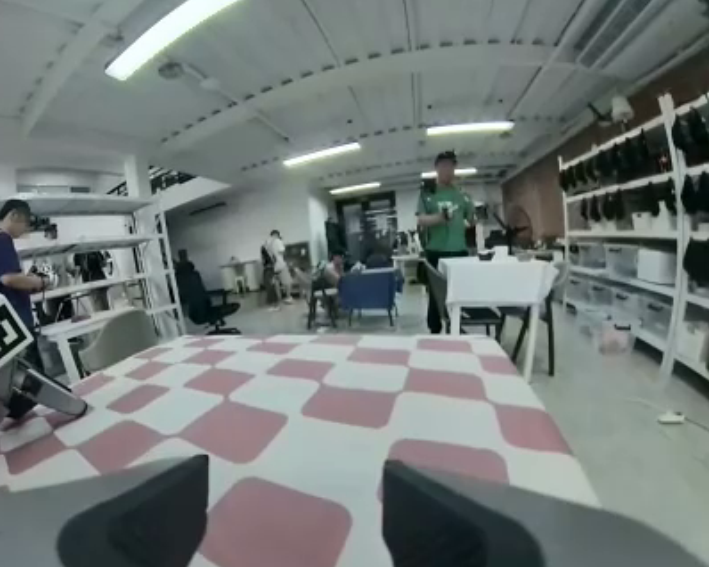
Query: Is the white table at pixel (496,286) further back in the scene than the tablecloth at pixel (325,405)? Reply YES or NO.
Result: YES
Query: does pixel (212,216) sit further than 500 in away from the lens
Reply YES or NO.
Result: NO
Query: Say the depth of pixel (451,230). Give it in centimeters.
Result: About 238.5 cm
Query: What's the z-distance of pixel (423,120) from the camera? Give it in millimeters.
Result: About 4182 mm
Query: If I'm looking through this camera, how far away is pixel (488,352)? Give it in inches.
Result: About 15.7 in
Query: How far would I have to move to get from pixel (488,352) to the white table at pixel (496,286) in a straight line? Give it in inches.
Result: About 53.2 in
